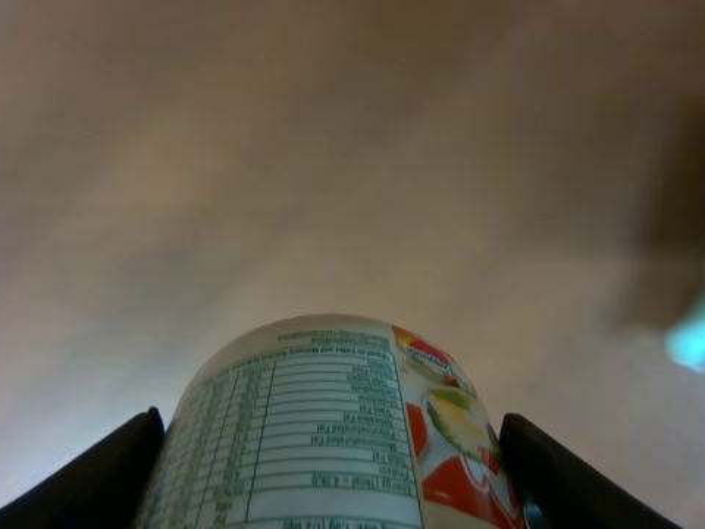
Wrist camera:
Report the depth value at the spot at pixel (576, 209). (in millimeters) Digits only.
241
What distance is the spot at pixel (641, 127) from the camera at in millimeters? Digits only.
239
Let me know the depth of the spot at pixel (226, 96). (in millimeters) Digits only.
275
Tell me the distance from the camera to the spot at pixel (617, 394). (in millimeters) Digits only.
233
Work out how far the spot at pixel (505, 254) is from the camera's viewpoint. (in millimeters) Digits only.
245
How far does the camera sit from the spot at pixel (638, 30) in millimeters? Digits only.
242
From this vantage point, how far off is the spot at pixel (489, 304) in millimeters? Digits only.
245
